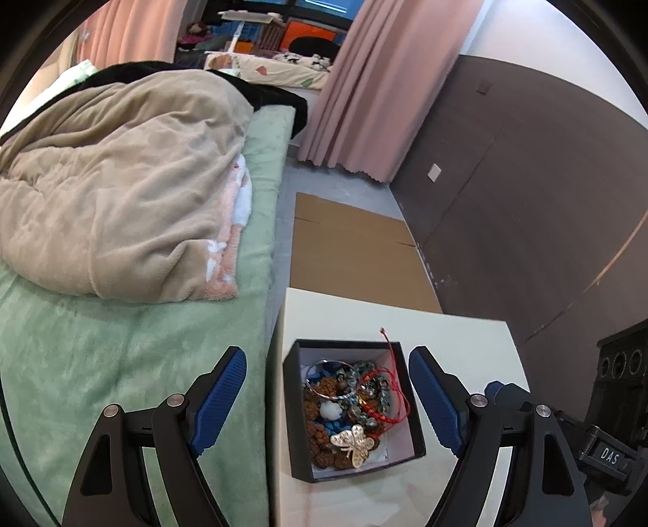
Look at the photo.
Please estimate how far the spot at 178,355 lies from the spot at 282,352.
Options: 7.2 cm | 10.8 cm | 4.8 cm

10.8 cm

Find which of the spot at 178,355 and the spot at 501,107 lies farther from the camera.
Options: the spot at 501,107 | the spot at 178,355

the spot at 501,107

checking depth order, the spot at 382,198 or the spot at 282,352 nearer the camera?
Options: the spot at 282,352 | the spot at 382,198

the spot at 282,352

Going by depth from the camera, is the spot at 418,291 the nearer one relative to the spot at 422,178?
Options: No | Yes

Yes

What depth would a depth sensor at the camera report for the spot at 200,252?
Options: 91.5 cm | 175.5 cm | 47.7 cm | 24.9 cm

24.9 cm

